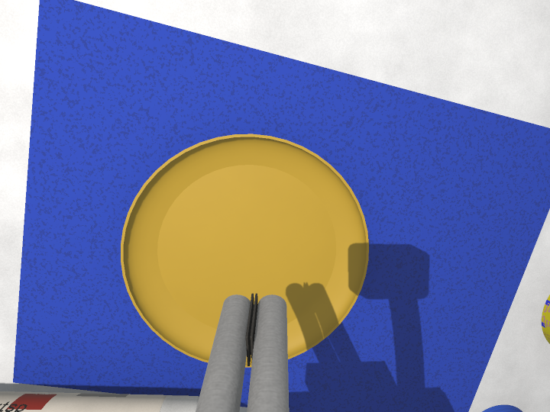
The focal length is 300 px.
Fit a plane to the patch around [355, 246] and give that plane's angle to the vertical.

About 61 deg.

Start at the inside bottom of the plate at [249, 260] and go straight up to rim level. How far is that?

About 10 mm.

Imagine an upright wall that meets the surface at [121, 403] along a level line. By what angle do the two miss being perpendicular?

About 77 deg.

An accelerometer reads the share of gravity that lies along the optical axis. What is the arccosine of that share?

About 13 deg.

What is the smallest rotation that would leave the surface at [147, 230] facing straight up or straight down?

About 20 deg.

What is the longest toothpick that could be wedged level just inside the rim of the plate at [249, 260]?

About 143 mm.

